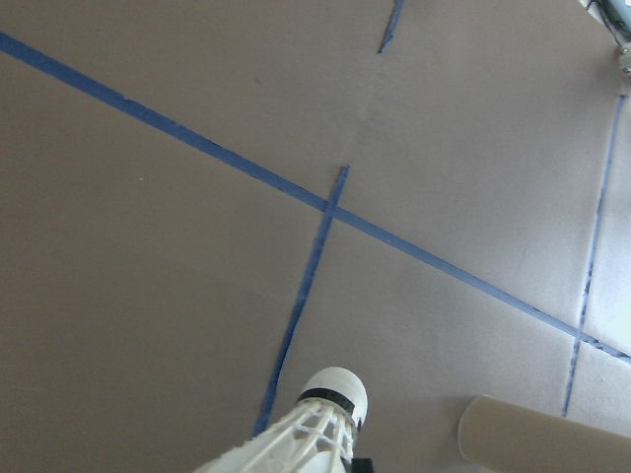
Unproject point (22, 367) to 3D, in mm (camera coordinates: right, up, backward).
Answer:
(-162, -68, -257)

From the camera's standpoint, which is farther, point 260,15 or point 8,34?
point 260,15

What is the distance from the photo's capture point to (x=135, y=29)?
29.2 cm

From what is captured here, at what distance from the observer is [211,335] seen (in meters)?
0.316

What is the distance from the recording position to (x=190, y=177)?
1.018 feet

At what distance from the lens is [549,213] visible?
21.19 inches

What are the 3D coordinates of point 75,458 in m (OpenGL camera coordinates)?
(-0.140, -0.125, -0.270)

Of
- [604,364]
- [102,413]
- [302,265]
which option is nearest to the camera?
[102,413]

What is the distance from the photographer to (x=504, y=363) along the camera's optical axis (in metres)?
0.486

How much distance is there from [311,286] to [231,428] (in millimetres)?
116

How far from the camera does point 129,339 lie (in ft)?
0.943

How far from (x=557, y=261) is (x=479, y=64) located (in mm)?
245

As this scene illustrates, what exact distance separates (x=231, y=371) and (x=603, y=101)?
1.948 ft

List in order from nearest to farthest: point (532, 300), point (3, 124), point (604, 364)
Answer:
1. point (3, 124)
2. point (532, 300)
3. point (604, 364)

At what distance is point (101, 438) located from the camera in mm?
278

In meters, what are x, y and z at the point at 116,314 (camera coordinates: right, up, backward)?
(-0.121, -0.043, -0.284)

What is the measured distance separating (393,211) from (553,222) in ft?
0.816

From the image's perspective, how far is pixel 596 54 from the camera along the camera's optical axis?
1.980 ft

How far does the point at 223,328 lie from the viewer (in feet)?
1.051

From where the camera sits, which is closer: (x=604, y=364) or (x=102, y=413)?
(x=102, y=413)

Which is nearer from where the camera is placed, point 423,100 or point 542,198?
point 423,100

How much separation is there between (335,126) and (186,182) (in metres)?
0.134

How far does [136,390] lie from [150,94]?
0.617 feet
